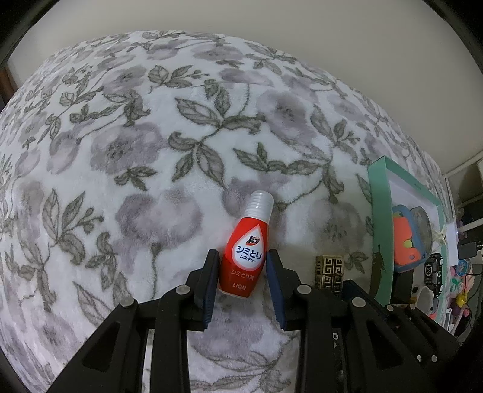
Tell me how wide the red bottle seen at [247, 246] is. (in cm) Reply in plain English. The red bottle seen at [247, 246] has a width of 2.6 centimeters.
Please compare the red bottle seen at [247, 246] and the floral bedspread seen at [138, 144] and say which is nearer to the camera. Reply in plain English. When the red bottle seen at [247, 246] and the floral bedspread seen at [138, 144] are compared by distance to the camera, the closer is the red bottle.
